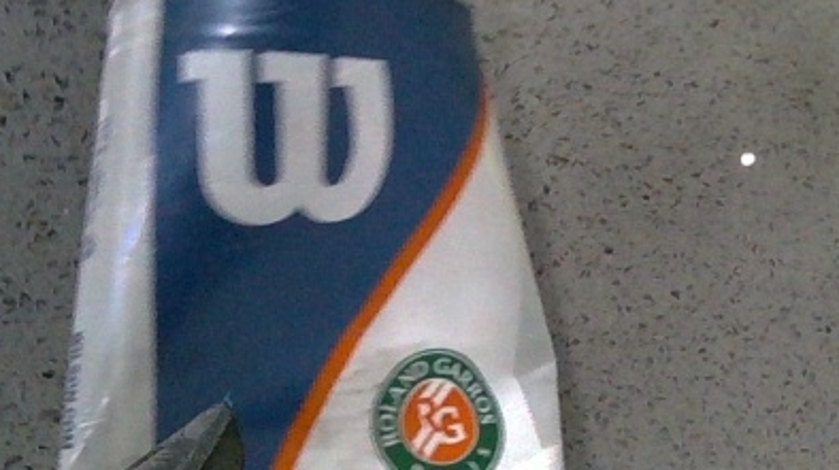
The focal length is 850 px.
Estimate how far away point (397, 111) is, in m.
0.168
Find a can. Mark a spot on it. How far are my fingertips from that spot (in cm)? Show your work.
Where the fingertips would meet: pixel (583, 434), depth ≈ 10.0 cm
Can: pixel (314, 362), depth ≈ 15.6 cm
Ahead = object depth − fingertip depth = 15.6 − 10.0 = 5.6 cm
Right of the fingertips ≈ -4.5 cm
Down from the fingertips ≈ -0.1 cm
Distance = √(ahead² + right² + down²) = √(5.6² + (-4.5)² + (-0.1)²) = 7.2 cm
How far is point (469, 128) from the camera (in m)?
0.181
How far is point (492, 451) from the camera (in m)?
0.173
